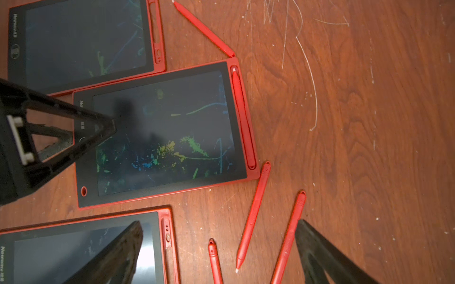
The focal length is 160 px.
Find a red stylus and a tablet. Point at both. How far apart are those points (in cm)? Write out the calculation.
Red stylus: pixel (280, 266), depth ≈ 17.0 cm
Tablet: pixel (174, 149), depth ≈ 19.3 cm
Offset in the image plane ≈ 16.7 cm
Depth offset = 19.3 − 17.0 = 2.3 cm
Distance = √(offset in the image plane² + depth offset²) = √(16.7² + 2.3²) = 16.9 cm
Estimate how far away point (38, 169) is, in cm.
11.5
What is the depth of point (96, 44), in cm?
21.6
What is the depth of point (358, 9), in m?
0.207
